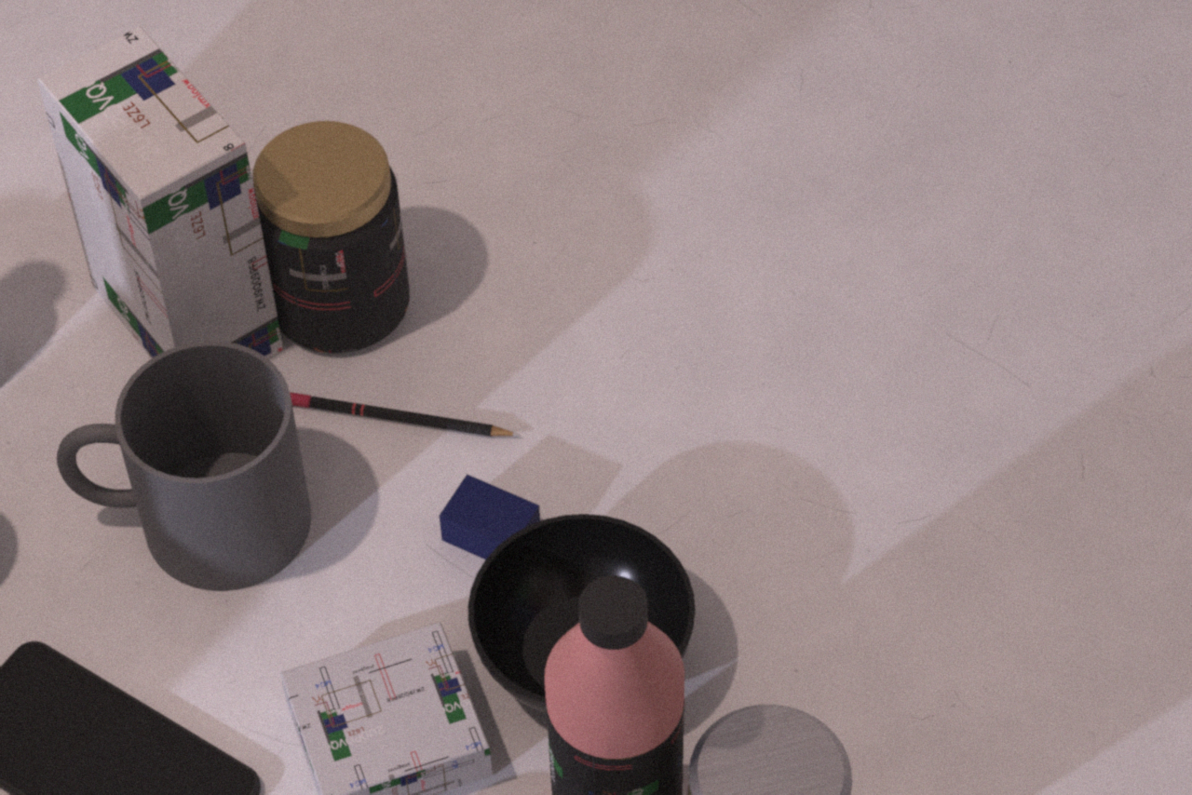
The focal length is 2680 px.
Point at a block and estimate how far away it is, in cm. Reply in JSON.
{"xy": [484, 517], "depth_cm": 139.5}
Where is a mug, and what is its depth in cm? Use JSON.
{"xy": [206, 436], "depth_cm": 143.1}
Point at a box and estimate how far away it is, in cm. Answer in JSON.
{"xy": [388, 719], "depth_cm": 131.8}
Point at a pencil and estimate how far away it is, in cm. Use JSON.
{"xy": [399, 415], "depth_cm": 145.7}
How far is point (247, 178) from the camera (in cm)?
137.3
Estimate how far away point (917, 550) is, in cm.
140.7
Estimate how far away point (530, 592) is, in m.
1.38
